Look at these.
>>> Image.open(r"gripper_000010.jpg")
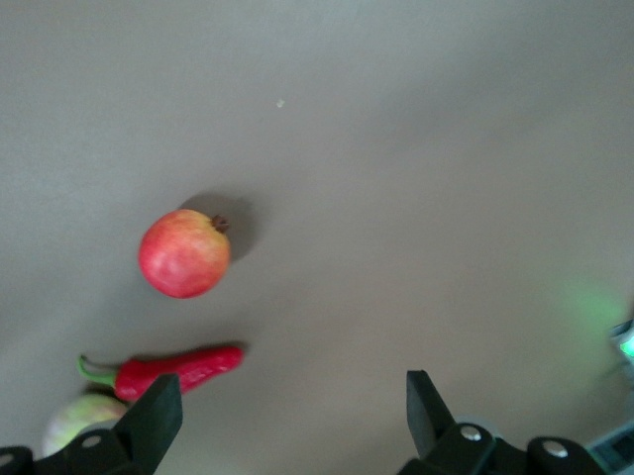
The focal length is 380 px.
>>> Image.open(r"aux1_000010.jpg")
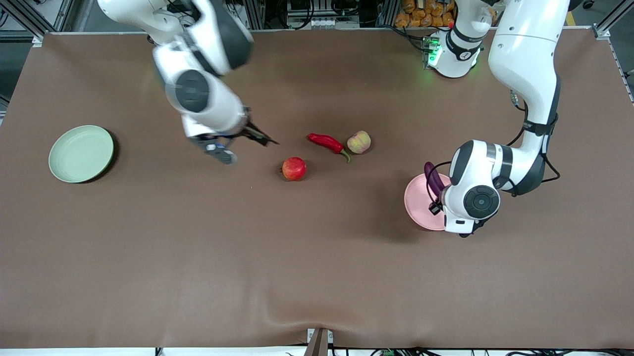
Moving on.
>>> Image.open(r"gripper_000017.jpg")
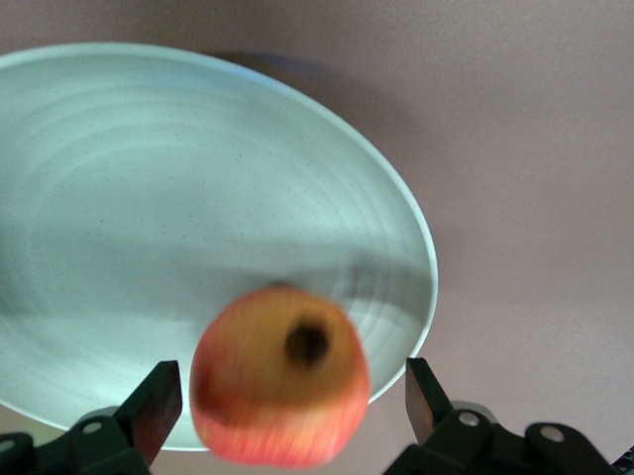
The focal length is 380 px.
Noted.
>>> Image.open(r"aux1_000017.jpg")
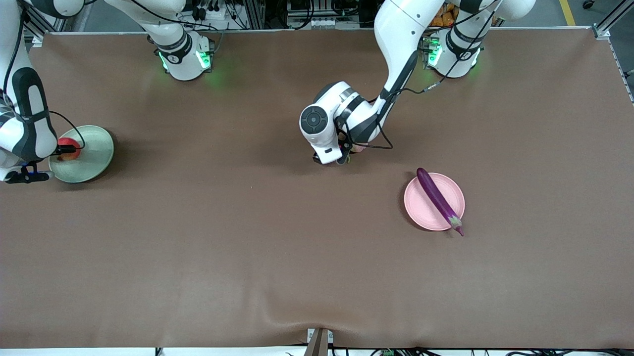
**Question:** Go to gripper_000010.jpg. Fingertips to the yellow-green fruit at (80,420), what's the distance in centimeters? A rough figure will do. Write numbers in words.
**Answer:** thirty-two centimetres

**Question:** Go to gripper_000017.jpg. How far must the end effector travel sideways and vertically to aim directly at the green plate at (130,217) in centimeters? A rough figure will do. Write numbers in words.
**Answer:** left seven centimetres; up seven centimetres

